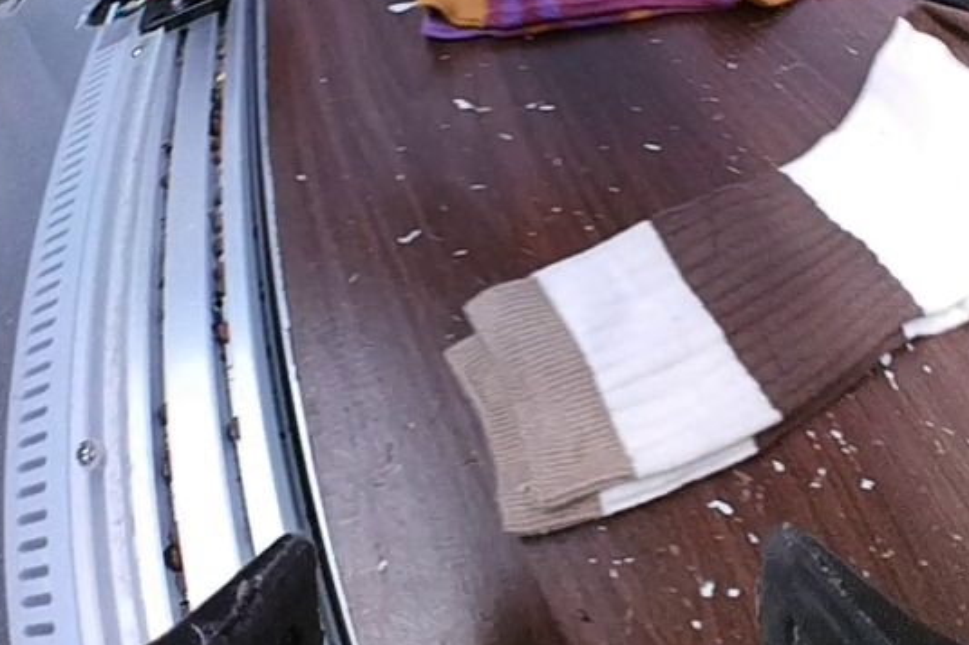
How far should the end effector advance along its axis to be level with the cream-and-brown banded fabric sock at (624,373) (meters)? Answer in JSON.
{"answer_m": 0.085}

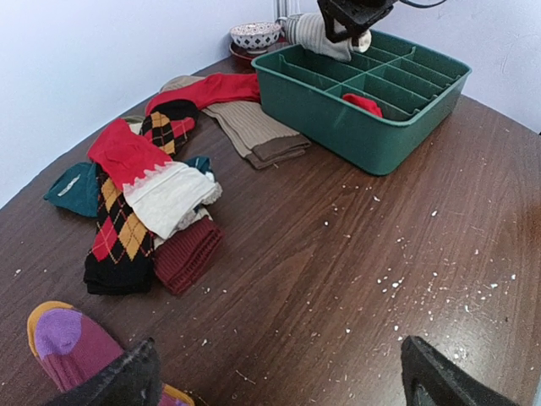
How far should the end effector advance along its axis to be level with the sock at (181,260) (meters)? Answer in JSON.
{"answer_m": 0.138}

